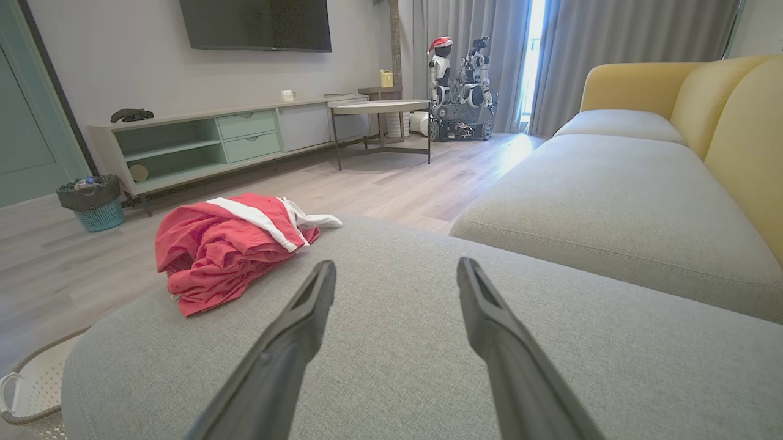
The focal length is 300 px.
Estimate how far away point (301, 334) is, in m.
0.079
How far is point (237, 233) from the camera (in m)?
0.392
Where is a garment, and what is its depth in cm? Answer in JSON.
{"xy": [227, 237], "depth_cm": 37.7}
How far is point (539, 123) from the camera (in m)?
3.381
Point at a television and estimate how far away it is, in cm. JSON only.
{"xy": [259, 25], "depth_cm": 219.6}
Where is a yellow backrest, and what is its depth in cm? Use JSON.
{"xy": [708, 86], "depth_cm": 127.5}
